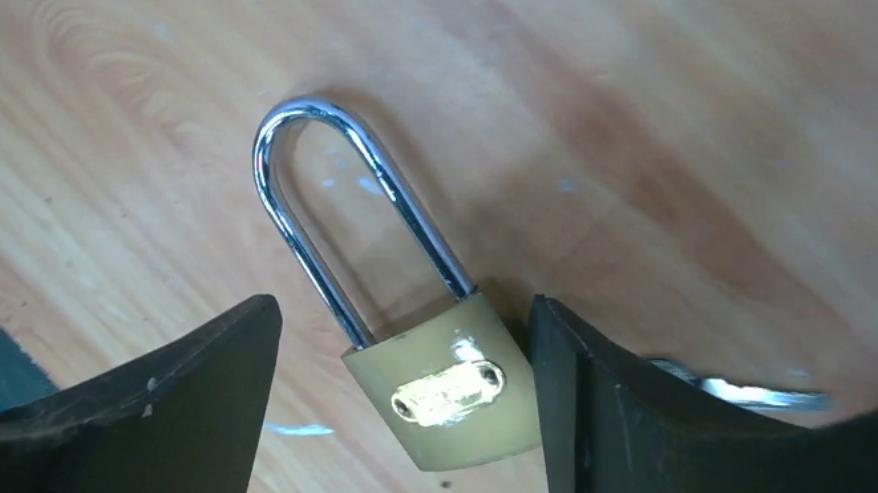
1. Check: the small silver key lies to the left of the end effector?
No
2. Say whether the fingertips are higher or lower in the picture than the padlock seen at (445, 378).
In the picture, the fingertips appear higher than the padlock seen at (445, 378).
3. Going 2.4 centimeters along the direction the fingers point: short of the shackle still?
Yes
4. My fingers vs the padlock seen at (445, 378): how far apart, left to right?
That's 1.4 centimeters to the right.
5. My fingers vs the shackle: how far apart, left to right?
About 2.7 centimeters to the left, I think.
